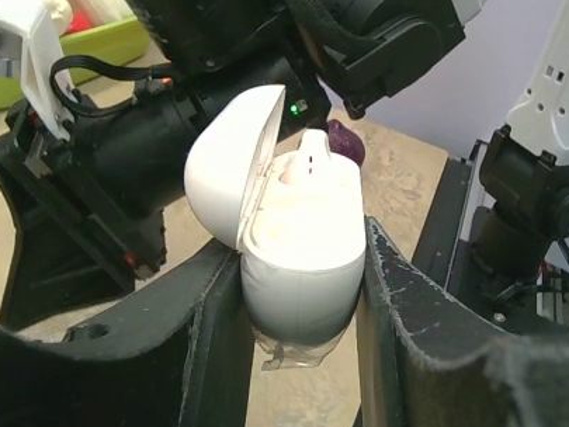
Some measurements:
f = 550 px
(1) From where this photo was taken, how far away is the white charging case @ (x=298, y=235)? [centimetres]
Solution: 10.4 centimetres
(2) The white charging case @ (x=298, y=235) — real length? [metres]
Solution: 0.054 metres
